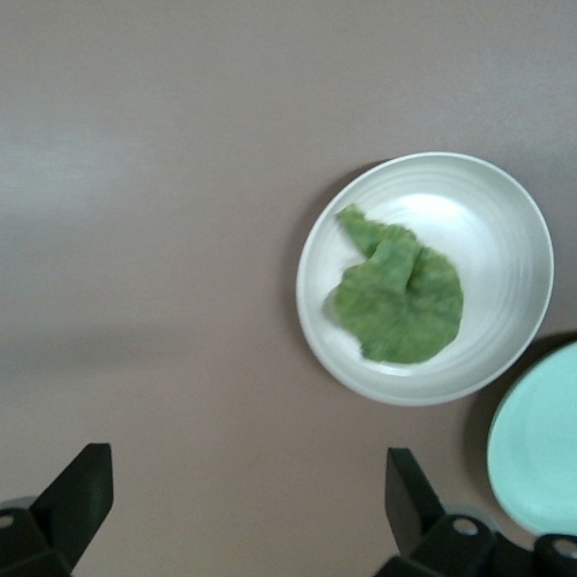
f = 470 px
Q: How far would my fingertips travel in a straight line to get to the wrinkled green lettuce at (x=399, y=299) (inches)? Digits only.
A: 9.2
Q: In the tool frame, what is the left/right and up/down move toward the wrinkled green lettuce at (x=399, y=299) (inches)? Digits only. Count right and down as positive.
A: 4.1, -1.6
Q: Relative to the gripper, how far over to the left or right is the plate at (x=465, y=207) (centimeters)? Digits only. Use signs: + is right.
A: 15.7
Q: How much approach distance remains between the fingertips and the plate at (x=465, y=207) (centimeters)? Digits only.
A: 21.1
